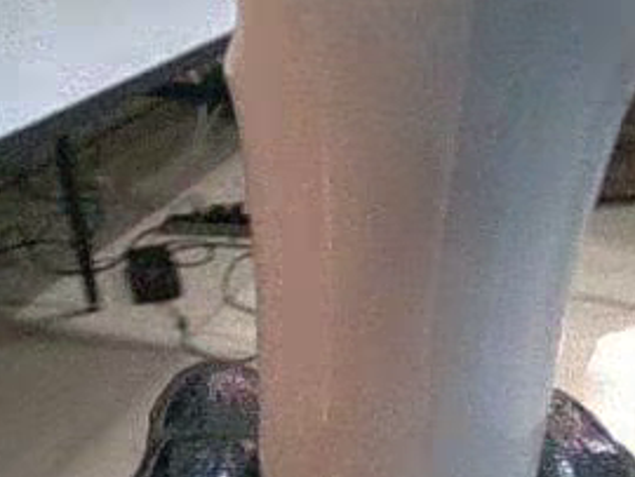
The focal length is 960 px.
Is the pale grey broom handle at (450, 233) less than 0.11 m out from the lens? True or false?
True
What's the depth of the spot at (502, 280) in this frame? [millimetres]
58 mm
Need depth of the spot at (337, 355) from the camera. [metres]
0.060 m
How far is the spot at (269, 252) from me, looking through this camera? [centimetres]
6.3 cm
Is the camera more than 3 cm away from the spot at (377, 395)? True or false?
True
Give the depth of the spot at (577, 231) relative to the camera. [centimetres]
6.1 cm
